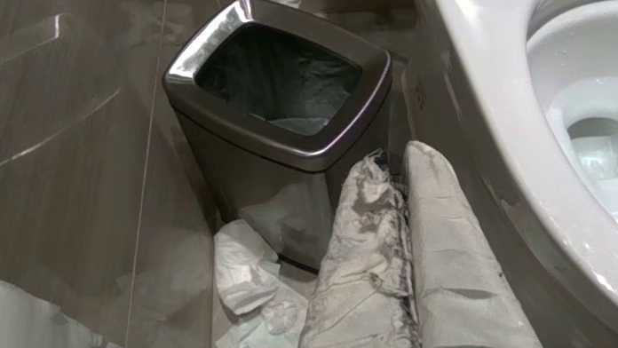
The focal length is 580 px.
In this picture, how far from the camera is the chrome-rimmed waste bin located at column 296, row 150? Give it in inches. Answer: roughly 24.1 inches
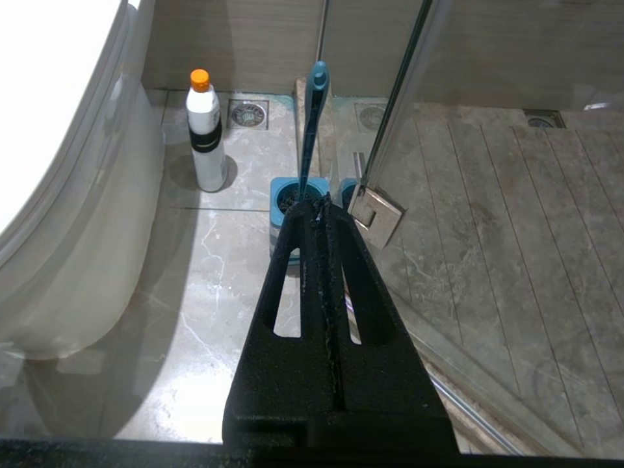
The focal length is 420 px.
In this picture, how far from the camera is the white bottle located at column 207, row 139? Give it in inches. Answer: roughly 27.9 inches
